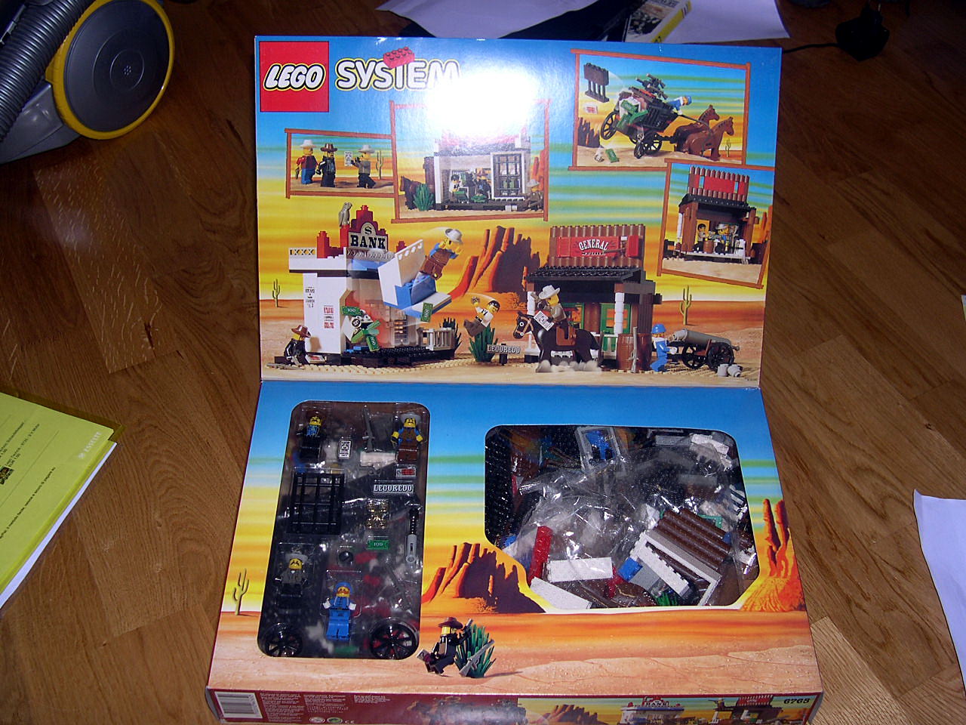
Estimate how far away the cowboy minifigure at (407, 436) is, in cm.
89.9
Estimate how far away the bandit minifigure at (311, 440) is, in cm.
89.8
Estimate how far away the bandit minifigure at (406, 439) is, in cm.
89.9
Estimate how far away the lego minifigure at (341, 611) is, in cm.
79.1
